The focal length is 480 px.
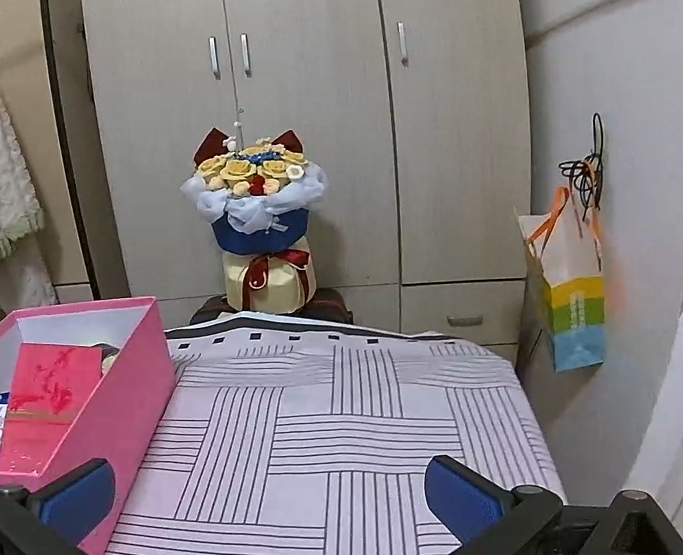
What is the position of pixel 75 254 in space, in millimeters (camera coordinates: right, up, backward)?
(-763, 89, -1254)

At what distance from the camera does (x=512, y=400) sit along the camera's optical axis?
19.41 inches

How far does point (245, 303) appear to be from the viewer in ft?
3.197

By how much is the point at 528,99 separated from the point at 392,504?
1.038 m

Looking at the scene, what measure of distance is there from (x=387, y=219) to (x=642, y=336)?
66.1cm

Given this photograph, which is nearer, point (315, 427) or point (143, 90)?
point (315, 427)

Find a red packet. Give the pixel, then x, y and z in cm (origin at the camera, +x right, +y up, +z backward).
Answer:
(46,397), at (-26.5, -10.2, -36.7)

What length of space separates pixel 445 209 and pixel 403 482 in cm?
86.5

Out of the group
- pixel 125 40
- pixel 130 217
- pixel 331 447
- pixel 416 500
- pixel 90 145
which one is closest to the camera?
pixel 416 500

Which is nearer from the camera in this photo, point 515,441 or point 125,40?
point 515,441

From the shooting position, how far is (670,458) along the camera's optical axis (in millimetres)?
615

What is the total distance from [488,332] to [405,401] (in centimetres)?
85.2

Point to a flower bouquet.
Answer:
[257,216]

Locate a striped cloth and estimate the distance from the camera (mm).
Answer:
(326, 442), 430 mm

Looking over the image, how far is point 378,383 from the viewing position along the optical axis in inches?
20.51

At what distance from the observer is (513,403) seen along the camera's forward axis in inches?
19.25

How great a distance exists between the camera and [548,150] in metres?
1.066

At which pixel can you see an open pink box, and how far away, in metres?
[118, 403], 0.363 metres

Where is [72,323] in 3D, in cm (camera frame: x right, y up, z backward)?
(-31.3, -4.7, -49.9)

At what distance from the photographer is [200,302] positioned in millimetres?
1201

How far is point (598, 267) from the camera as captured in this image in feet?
2.492

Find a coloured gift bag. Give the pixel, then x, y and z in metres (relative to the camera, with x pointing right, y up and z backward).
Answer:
[572, 300], at (0.389, -0.025, -0.747)
